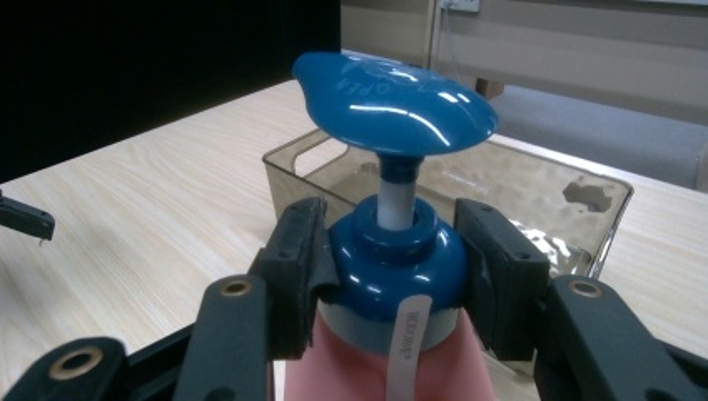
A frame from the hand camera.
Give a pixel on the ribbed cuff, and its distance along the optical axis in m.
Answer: Not in view
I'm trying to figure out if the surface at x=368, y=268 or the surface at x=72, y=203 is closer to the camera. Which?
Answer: surface at x=368, y=268
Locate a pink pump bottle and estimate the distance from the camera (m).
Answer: x=393, y=276, 0.070 meters
